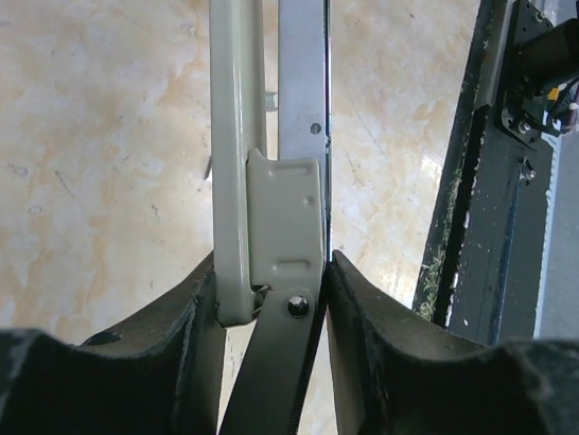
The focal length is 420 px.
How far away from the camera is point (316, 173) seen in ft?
0.409

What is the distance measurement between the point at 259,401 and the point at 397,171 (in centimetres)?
30.7

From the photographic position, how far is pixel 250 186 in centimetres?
12.4

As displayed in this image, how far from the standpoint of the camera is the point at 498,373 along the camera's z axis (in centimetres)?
3.6

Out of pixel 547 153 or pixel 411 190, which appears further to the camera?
pixel 547 153

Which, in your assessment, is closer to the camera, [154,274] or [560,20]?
[154,274]

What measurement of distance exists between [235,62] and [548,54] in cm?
46.5

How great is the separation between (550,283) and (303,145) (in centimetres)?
44.0

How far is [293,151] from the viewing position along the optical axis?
131 millimetres

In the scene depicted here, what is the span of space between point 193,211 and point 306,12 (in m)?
0.173

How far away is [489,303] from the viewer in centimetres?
40.8

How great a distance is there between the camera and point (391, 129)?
15.15 inches

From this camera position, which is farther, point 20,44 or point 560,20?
point 560,20

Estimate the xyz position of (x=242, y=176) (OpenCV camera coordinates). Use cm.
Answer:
(-1.4, -1.2, 12.1)

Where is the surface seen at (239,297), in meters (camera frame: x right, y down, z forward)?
(-0.014, 0.022, 0.114)

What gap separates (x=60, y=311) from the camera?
233 millimetres

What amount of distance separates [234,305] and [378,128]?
29.8 cm

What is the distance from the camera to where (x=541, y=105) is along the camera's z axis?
0.492m

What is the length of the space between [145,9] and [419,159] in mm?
268

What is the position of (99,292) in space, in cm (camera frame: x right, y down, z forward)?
(-11.4, 4.5, 24.4)

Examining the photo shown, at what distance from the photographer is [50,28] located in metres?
0.252

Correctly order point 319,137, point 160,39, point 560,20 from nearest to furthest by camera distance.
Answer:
1. point 319,137
2. point 160,39
3. point 560,20

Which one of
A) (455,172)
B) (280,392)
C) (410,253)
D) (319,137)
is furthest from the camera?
(455,172)
